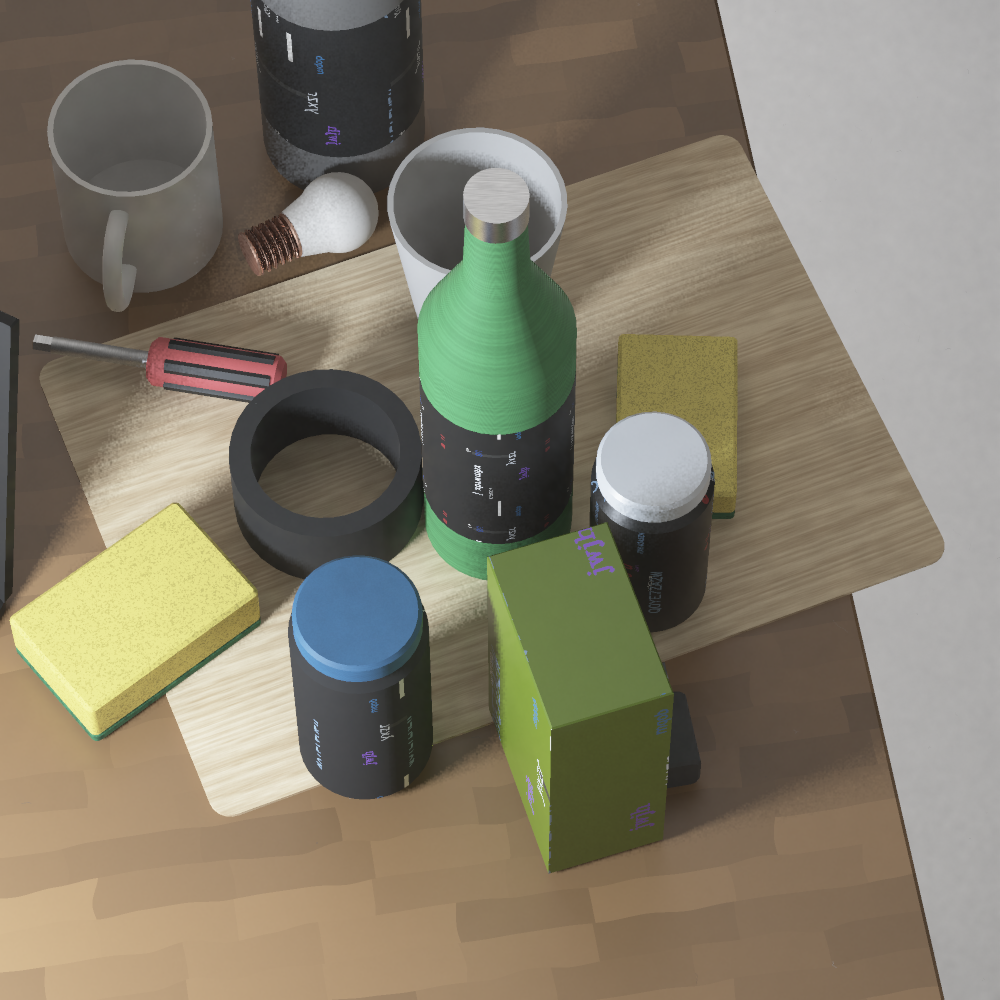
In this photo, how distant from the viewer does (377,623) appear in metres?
1.98

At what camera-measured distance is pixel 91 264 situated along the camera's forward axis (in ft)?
7.33

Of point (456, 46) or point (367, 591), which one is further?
point (456, 46)

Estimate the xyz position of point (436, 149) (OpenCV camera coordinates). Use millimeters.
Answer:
(-32, -179, 2161)

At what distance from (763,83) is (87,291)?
966mm

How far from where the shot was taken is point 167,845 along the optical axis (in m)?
2.09

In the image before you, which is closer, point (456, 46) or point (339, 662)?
point (339, 662)

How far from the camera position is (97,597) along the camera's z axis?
2112mm

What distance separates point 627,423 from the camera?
2051mm

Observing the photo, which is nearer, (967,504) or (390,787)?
(390,787)

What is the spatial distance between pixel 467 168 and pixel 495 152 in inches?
0.77

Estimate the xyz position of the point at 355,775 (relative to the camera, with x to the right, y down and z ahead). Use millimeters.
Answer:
(-71, 135, 2066)

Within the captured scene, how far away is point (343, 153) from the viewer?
2.23 meters

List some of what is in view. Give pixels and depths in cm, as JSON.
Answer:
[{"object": "sponge", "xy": [136, 621], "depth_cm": 210.5}, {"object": "jar", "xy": [657, 510], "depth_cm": 202.9}]

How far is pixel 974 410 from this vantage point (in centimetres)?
296.1

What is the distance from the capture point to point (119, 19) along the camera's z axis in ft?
7.64

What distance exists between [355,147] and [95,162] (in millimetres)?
145

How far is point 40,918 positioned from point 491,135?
0.46 metres
